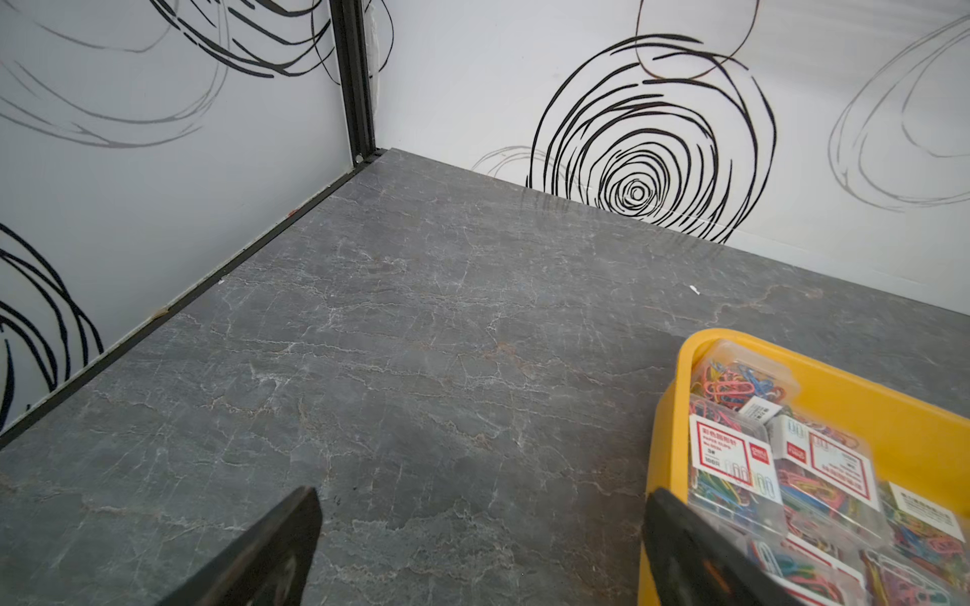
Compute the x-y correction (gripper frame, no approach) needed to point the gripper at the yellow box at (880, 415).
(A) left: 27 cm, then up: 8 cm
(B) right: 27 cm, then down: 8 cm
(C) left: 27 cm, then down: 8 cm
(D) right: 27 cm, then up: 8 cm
B
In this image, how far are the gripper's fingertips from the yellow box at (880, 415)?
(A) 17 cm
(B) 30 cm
B
